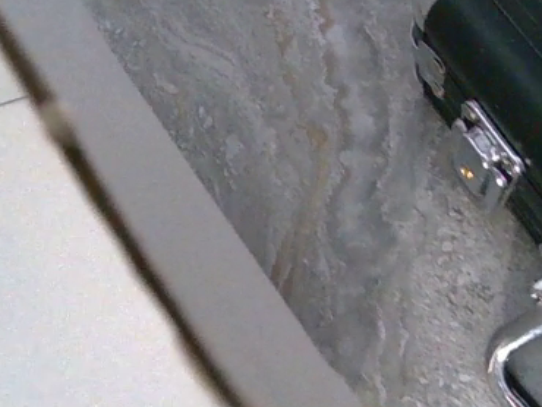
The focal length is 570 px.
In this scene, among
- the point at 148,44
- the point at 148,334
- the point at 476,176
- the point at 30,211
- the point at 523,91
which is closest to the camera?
the point at 523,91

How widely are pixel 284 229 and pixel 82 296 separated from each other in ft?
0.257

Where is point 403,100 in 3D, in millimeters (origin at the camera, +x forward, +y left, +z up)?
(221, -52, 40)

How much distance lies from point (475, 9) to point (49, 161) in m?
0.167

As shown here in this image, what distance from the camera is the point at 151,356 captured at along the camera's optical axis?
0.670 ft

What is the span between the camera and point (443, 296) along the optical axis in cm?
19.3

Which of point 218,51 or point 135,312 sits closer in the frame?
point 135,312

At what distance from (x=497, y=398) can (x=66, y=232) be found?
0.545 feet

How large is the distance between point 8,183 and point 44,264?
38mm

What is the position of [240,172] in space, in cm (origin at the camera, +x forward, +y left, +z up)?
(22.8, 1.1, 1.2)

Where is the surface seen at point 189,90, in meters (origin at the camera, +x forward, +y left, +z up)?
(0.246, 0.033, 0.047)

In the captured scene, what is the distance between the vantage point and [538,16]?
5.87 inches

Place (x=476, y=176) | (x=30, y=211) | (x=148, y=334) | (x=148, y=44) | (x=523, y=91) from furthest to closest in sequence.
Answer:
1. (x=148, y=44)
2. (x=30, y=211)
3. (x=148, y=334)
4. (x=476, y=176)
5. (x=523, y=91)

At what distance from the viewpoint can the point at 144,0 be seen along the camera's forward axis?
0.876ft

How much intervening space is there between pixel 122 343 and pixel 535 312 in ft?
0.460

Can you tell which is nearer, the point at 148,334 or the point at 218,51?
the point at 148,334

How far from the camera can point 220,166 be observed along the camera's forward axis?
0.231 metres

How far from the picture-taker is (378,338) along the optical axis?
0.194 meters

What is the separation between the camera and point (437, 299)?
194 millimetres

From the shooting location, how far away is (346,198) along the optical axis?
8.42 inches

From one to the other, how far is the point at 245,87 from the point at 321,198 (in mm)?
59

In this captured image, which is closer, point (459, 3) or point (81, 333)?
point (459, 3)

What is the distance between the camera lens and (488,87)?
15.3 centimetres
